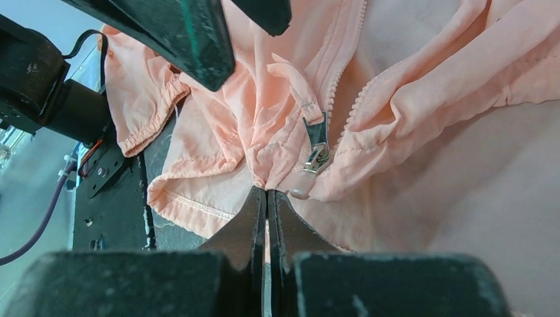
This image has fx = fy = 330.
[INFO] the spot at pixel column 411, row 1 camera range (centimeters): 19.8
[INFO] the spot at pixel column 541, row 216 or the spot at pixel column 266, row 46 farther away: spot at pixel column 266, row 46
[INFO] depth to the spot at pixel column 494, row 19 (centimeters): 14.3
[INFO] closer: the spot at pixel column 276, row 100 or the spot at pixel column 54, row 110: spot at pixel column 276, row 100
